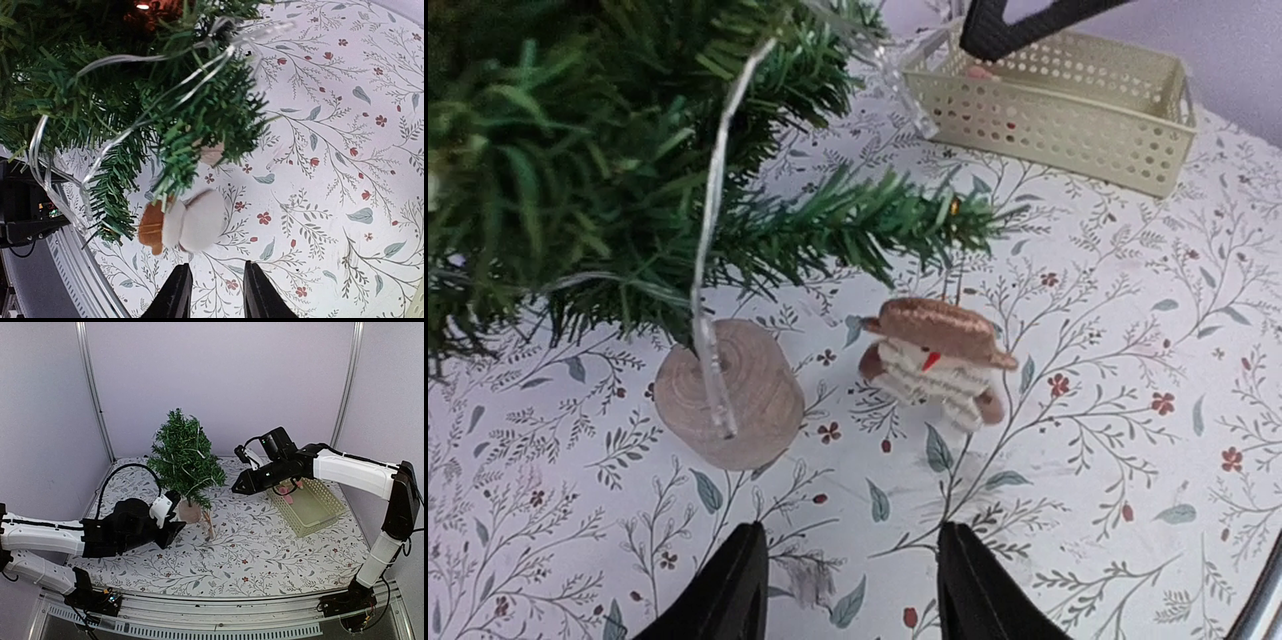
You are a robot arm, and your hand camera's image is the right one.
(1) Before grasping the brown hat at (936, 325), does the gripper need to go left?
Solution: no
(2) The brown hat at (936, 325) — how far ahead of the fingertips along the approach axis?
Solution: approximately 81 millimetres
